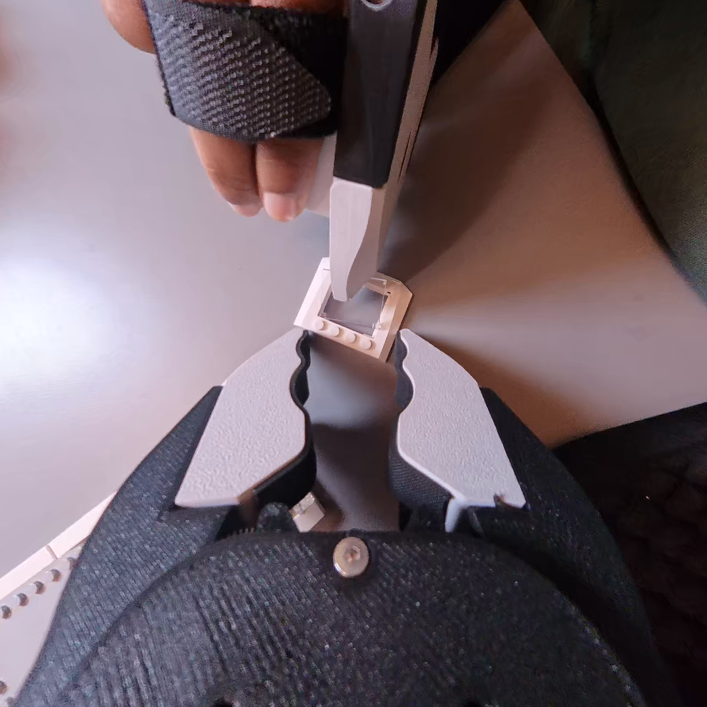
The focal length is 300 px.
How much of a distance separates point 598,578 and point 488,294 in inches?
4.85

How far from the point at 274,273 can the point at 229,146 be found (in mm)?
67

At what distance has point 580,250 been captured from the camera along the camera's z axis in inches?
5.99

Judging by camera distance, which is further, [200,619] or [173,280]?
[173,280]

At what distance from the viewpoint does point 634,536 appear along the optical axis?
0.400ft

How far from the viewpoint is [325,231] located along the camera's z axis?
0.151 metres

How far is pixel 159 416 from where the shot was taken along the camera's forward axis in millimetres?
142

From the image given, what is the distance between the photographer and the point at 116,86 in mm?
155

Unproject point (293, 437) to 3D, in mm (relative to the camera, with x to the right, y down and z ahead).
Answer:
(-15, 22, 76)

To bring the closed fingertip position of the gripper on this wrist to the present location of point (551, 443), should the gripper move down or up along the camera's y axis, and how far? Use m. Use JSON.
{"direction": "down", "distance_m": 0.053}

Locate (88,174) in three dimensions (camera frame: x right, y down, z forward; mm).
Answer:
(-135, -91, 151)

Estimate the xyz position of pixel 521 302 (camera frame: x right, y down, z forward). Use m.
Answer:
(0.085, -0.026, 0.150)

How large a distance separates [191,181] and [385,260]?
0.353ft

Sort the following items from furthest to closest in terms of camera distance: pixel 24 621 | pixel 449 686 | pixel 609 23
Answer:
pixel 609 23
pixel 24 621
pixel 449 686

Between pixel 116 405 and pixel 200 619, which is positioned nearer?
pixel 200 619

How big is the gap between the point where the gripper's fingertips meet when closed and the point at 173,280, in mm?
93

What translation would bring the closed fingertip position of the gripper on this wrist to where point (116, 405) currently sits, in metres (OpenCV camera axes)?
(-0.113, 0.034, -0.002)

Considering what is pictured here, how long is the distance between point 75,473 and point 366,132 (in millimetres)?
185

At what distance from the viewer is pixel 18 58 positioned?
0.509 ft

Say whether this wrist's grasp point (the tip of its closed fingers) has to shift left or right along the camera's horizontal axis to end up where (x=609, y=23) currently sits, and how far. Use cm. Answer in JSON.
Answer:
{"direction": "right", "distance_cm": 13.0}

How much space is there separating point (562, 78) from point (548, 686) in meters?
0.242

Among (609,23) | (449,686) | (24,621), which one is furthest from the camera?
(609,23)

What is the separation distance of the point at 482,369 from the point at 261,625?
0.133 m

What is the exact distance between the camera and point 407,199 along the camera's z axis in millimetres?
153

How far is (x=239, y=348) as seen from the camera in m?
0.146

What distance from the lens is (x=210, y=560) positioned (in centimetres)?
4.9

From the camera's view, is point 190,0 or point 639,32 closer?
point 190,0
